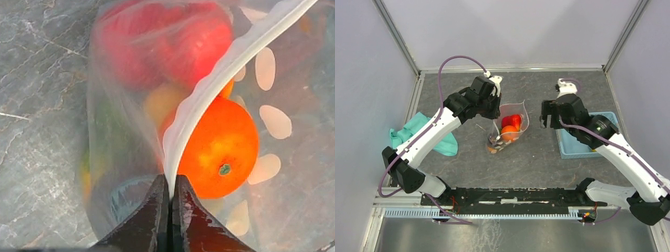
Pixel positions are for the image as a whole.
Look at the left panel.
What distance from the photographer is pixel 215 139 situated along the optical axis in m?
0.240

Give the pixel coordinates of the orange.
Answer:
[219,148]

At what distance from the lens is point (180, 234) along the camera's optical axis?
0.088 meters

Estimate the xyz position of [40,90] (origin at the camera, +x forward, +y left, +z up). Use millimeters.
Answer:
(352, 122, 34)

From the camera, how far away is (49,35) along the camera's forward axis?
1.140ft

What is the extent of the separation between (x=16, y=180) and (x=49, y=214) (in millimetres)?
47

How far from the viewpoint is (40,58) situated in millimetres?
348

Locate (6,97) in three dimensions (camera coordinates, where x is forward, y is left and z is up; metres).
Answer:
(0.347, 0.153, 0.027)

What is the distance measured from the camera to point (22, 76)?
34.7 centimetres

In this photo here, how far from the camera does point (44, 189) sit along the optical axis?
1.188 ft

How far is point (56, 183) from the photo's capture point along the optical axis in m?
0.364

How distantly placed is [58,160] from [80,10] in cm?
14.8

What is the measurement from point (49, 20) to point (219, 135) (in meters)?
0.209

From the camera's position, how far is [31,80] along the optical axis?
1.145 ft

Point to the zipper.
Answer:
(245,61)

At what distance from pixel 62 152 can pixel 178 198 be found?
0.270 m
